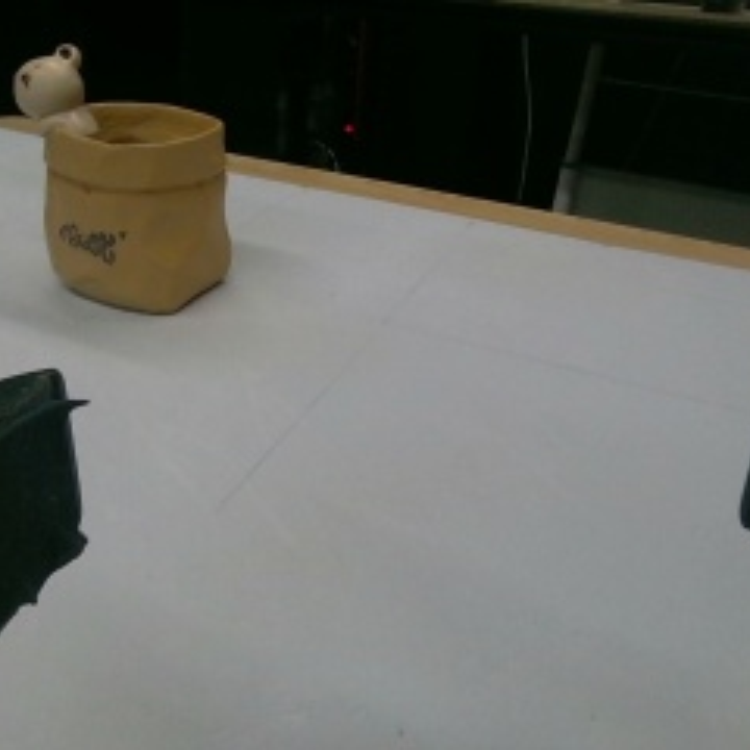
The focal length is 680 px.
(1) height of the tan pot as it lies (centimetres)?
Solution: 7.4
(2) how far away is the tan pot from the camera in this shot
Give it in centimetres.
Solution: 28.2
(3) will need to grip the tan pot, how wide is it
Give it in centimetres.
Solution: 7.8
